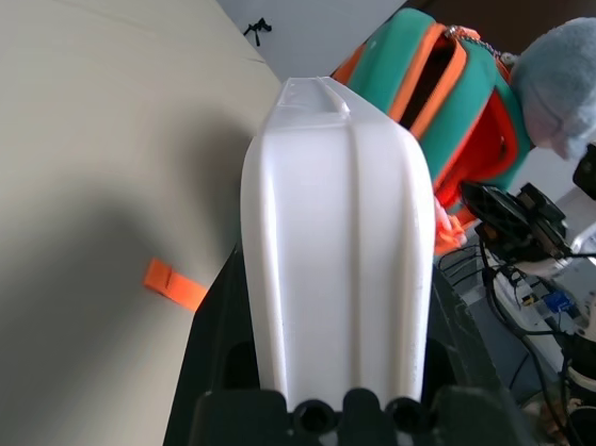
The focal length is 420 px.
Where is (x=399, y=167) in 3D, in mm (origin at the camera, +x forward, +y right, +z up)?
(66, 16, 9)

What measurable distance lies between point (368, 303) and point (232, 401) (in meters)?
0.026

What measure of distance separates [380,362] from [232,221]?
349 millimetres

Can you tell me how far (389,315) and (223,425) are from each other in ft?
0.100

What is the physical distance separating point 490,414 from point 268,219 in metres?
0.044

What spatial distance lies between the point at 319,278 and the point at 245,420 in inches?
0.94

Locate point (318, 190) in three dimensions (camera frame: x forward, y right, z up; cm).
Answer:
(6.5, 0.3, 0.5)

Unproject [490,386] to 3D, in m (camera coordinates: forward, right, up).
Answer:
(0.067, 0.031, -0.026)

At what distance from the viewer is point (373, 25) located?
229.2 centimetres

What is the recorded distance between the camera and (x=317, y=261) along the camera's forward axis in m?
0.066

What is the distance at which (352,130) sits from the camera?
0.226 ft

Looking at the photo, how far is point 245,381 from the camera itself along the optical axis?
7.5 centimetres

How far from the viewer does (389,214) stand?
66 millimetres

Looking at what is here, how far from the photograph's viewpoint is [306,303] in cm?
6.8

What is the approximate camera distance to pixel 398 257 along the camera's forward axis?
67 mm

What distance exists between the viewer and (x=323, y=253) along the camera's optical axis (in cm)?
6.6

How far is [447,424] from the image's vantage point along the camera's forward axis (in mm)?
61
